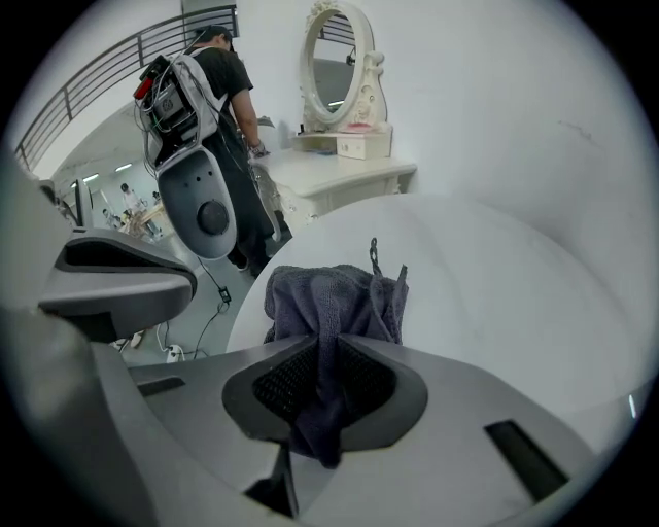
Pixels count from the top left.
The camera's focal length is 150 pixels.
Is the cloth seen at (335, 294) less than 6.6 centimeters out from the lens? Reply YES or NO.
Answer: NO
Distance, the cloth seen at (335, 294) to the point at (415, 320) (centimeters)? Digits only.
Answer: 7.1
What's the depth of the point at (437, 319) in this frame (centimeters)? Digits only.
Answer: 11.3
